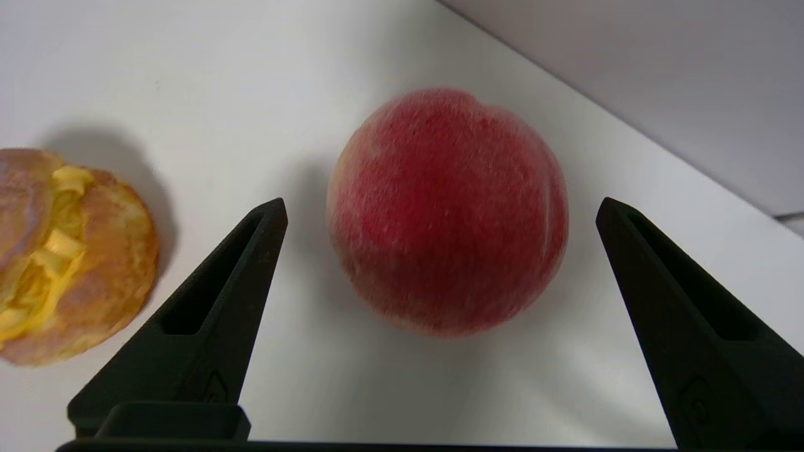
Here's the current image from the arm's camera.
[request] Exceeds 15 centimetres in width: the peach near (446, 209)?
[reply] No
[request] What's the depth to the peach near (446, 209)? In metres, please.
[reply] Somewhere near 0.094 metres.
